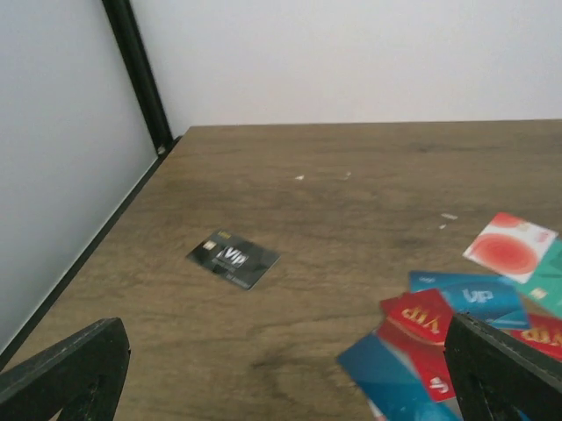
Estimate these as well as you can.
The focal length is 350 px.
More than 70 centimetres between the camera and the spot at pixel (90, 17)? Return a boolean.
False
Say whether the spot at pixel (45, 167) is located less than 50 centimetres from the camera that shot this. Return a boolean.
True
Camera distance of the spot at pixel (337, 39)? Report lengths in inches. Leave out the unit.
19.3
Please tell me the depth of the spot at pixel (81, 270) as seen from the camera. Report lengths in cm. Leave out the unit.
35.4
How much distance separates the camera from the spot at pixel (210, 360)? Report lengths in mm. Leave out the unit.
266
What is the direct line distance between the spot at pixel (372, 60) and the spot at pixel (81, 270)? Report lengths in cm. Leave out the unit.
46.7
